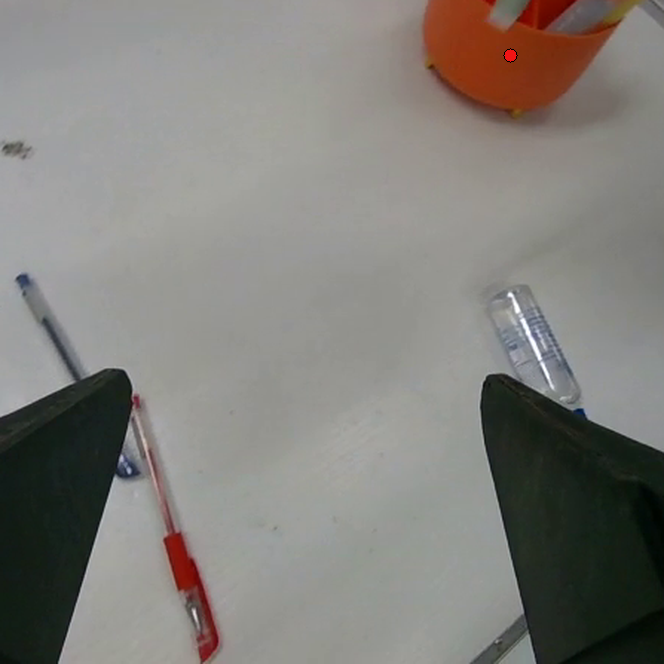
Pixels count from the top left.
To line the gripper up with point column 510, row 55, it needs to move 14 cm to the right.
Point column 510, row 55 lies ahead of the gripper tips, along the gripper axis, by 34 cm.
